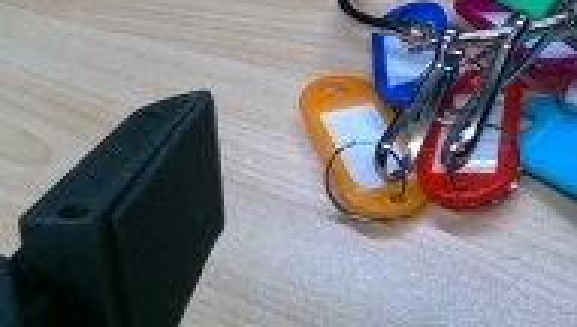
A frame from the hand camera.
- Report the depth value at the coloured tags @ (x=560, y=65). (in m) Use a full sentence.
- The scene depth at the coloured tags @ (x=560, y=65) is 0.148 meters.
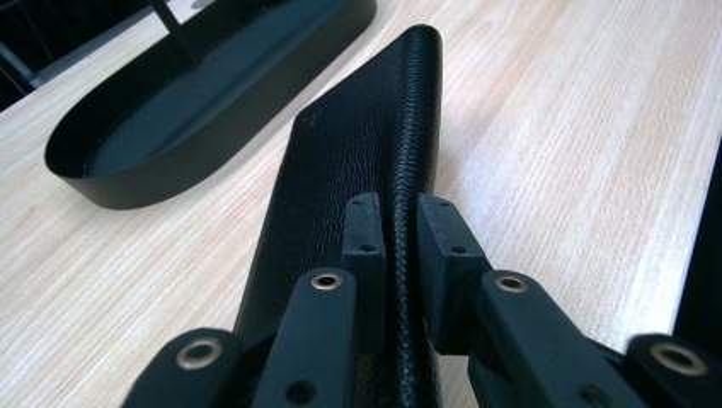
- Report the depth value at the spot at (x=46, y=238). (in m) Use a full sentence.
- The scene depth at the spot at (x=46, y=238) is 0.241 meters.
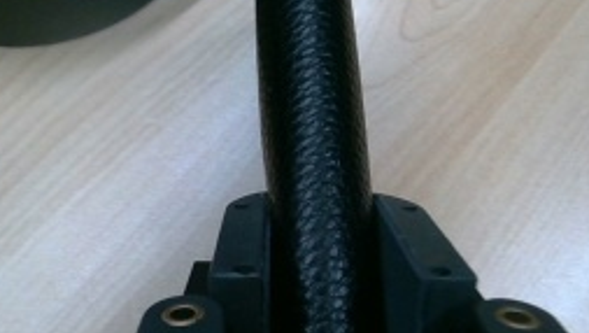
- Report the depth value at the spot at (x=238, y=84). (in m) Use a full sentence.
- The scene depth at the spot at (x=238, y=84) is 0.205 meters.
